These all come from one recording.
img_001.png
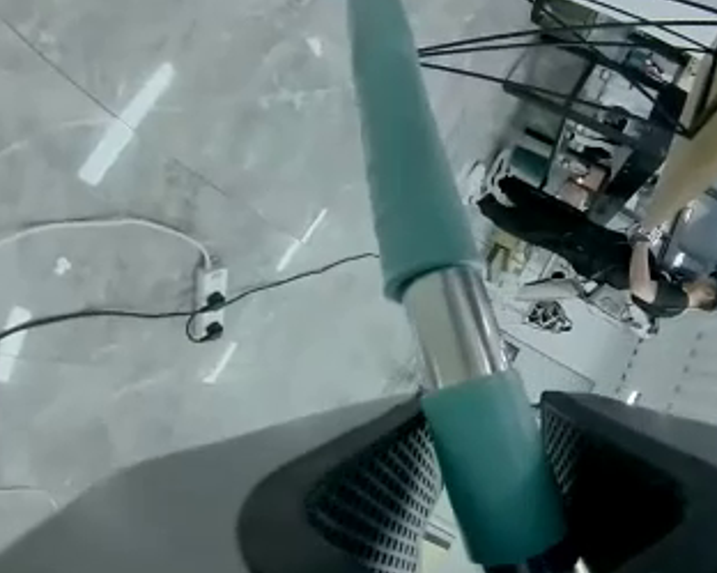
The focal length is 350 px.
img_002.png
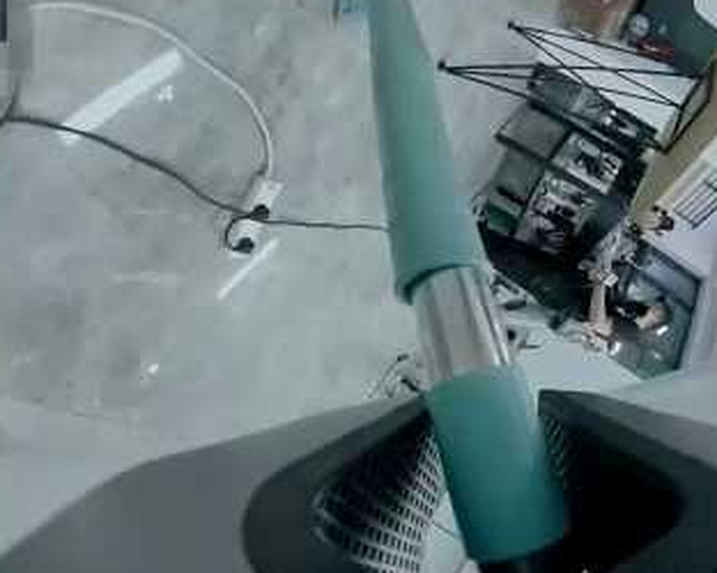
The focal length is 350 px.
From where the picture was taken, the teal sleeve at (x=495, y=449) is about 3.3 in away.
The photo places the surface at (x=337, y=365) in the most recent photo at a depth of 76.5 in.
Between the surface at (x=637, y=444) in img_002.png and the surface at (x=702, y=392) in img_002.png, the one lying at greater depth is the surface at (x=702, y=392) in img_002.png.
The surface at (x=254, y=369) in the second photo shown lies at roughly 48.9 in from the camera.
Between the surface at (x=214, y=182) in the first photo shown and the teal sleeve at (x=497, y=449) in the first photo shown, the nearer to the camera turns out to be the teal sleeve at (x=497, y=449) in the first photo shown.
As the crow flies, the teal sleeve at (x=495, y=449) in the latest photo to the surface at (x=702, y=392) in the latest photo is 152.2 in.
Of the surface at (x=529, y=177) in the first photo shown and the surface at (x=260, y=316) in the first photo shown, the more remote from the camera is the surface at (x=529, y=177) in the first photo shown.
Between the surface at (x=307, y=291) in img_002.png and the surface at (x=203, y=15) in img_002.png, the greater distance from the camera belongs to the surface at (x=307, y=291) in img_002.png.
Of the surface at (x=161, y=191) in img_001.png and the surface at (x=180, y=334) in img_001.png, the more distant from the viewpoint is the surface at (x=180, y=334) in img_001.png.
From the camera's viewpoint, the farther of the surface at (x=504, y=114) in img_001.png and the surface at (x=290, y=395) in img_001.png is the surface at (x=504, y=114) in img_001.png.
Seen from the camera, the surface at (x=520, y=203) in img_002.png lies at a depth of 97.5 in.
